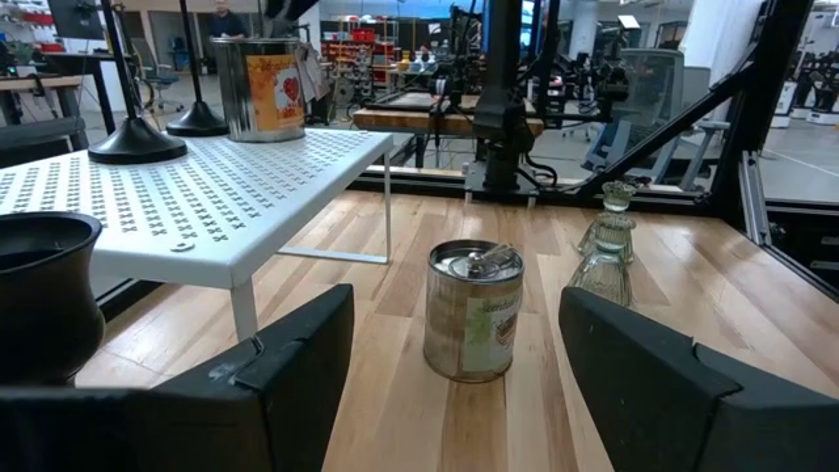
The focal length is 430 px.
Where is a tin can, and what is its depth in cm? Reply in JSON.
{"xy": [476, 268], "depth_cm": 31.6}
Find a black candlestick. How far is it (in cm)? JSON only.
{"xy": [199, 123], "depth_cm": 43.1}
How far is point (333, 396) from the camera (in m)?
0.090
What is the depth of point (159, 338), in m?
0.360
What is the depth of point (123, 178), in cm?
30.2
